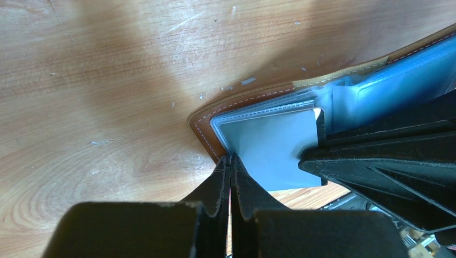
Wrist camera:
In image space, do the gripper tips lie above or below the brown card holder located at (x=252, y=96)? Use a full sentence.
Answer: In the image, the gripper tips are below the brown card holder located at (x=252, y=96).
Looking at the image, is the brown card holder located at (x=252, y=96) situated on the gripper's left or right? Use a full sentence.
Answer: The brown card holder located at (x=252, y=96) lies to the gripper's right.
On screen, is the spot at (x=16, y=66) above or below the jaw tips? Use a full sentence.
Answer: In the image, the spot at (x=16, y=66) is above the jaw tips.
